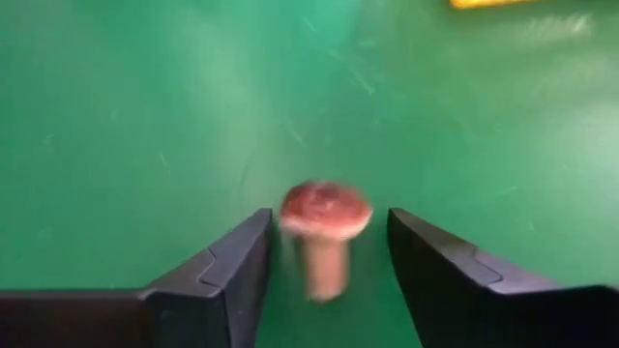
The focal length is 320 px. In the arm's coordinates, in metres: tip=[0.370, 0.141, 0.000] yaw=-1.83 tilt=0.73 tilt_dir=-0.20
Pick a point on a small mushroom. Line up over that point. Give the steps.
Small mushroom: at (324, 232)
Spot straight below the gripper: (338, 227)
Error right in the picture ≈ -0.004 m
Error up in the picture ≈ -0.003 m
Picture right, in the arm's axes = (cos(yaw), sin(yaw)) = (cos(-1.83), sin(-1.83)) = (-0.256, -0.967)
Picture up, in the arm's axes = (-sin(yaw), cos(yaw)) = (0.967, -0.256)
Move = error right · picture right + error up · picture up = -0.004 · (-0.256, -0.967) + (-0.003) · (0.967, -0.256) = (-0.002, 0.005) m
Target = tip + move = (0.370, 0.141) + (-0.002, 0.005) = (0.368, 0.146) m
Distance to move = √((-0.002)² + 0.005²) = 0.005 m
Lined up before the move (within 0.02 m)? 0.005 < 0.02, so yes
